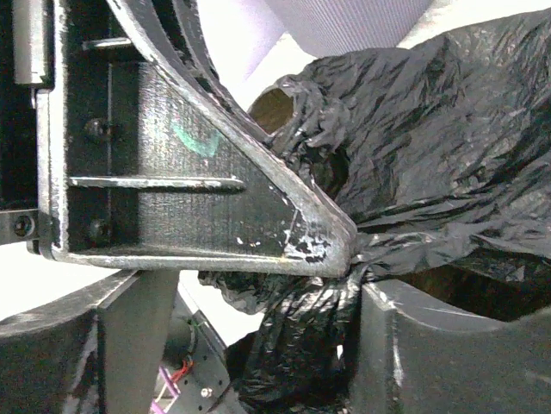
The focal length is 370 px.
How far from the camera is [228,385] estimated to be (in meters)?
0.450

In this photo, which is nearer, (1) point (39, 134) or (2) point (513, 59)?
(1) point (39, 134)

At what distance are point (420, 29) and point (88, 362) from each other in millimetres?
585

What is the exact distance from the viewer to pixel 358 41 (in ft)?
1.650

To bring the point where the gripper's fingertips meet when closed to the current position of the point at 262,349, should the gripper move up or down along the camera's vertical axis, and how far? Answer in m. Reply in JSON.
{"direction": "down", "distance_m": 0.024}

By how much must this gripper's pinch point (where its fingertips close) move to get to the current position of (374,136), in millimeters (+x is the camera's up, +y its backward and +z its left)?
(85, -209, -102)

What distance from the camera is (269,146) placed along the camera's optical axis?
11.4cm

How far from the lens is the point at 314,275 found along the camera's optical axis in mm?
105

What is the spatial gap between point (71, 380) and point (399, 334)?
0.197 ft

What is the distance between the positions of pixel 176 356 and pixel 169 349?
0.058ft

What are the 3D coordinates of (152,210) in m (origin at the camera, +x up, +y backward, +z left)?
(-0.001, -0.112, 0.037)

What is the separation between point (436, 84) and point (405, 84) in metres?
0.030

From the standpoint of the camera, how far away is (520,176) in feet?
1.070

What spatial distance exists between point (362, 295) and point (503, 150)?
29.9cm

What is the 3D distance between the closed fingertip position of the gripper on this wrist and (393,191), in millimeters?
234

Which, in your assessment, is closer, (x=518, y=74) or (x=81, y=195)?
(x=81, y=195)

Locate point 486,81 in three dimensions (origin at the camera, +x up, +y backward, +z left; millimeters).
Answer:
(118, -351, -199)

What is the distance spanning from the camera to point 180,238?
0.113m

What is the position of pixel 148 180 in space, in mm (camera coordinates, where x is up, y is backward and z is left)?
(8, -107, 37)

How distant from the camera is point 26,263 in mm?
622

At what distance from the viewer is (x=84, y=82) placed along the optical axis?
10.3cm

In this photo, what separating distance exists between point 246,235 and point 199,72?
2.27 inches

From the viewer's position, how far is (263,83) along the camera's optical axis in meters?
0.666

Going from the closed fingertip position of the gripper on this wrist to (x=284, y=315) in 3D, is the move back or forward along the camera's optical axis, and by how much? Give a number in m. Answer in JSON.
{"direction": "back", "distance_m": 0.043}
